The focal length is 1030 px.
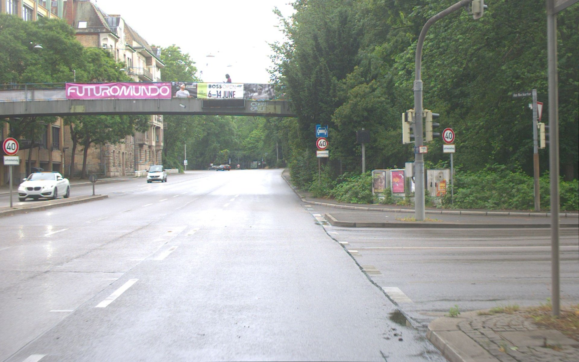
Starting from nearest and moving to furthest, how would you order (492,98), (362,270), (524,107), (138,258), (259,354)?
1. (259,354)
2. (362,270)
3. (138,258)
4. (524,107)
5. (492,98)

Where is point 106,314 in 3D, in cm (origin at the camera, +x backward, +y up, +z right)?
(-1087, -144, -191)

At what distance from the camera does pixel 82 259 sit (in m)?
17.4

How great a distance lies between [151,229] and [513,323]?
1674cm

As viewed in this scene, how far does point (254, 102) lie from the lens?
59.9 metres

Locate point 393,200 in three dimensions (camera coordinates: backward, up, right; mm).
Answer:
(-41960, -923, 4320)

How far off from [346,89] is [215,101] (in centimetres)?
1335

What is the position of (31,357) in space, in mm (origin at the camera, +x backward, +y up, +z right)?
(-8402, -1453, -2079)

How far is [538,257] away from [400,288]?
6.46 m

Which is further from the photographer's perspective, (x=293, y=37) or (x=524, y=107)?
(x=293, y=37)

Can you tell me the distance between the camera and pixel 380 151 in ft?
153

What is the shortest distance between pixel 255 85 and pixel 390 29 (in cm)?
1397

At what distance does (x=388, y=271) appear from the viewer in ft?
51.2

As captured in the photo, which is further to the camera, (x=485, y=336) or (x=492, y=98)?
(x=492, y=98)

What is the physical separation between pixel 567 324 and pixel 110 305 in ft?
16.6

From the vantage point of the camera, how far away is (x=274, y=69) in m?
58.1

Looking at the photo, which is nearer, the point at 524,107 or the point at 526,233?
the point at 526,233

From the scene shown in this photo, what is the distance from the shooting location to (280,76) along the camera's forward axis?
58.1 meters

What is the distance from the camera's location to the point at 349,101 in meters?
48.2

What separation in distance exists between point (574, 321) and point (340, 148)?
126 ft

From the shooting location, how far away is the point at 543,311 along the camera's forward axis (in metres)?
10.3

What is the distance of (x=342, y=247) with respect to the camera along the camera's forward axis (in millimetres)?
20250

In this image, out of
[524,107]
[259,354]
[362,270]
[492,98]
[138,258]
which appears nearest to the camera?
[259,354]
